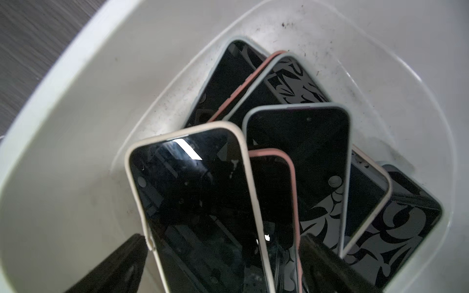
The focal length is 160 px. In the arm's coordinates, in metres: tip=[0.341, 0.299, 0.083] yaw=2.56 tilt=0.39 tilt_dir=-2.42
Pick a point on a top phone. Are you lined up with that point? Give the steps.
Top phone: at (243, 56)
Spot straight below the gripper: (223, 203)
Gap right in the image: about 0.014 m
Gap up in the image: about 0.113 m
Image right, in the arm's axes = (cos(yaw), sin(yaw)) = (cos(2.56), sin(2.56)) = (-0.836, 0.549)
Image up, in the arm's axes = (-sin(yaw), cos(yaw)) = (-0.549, -0.836)
Move = gap right * image right + gap up * image up = 0.014 * (-0.836, 0.549) + 0.113 * (-0.549, -0.836) = (-0.074, -0.087) m
Goal = tip + move = (0.341, 0.299) + (-0.074, -0.087) = (0.267, 0.212) m
Distance to move = sqrt((-0.074)^2 + (-0.087)^2) = 0.114 m
Lined up (within 0.02 m)? 0.114 >= 0.02, so no
